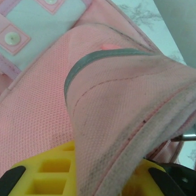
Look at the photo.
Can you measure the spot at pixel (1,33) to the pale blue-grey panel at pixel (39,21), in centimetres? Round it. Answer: approx 4 cm
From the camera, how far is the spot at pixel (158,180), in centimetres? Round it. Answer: Roughly 6 cm.
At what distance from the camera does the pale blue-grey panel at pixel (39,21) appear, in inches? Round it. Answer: Depth: 6 in.
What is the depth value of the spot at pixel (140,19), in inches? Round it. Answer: It's roughly 17 in from the lens.
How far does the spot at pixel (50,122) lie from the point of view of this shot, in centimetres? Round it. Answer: The camera is 12 cm from the spot at pixel (50,122).
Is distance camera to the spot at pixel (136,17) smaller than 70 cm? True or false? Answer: True.
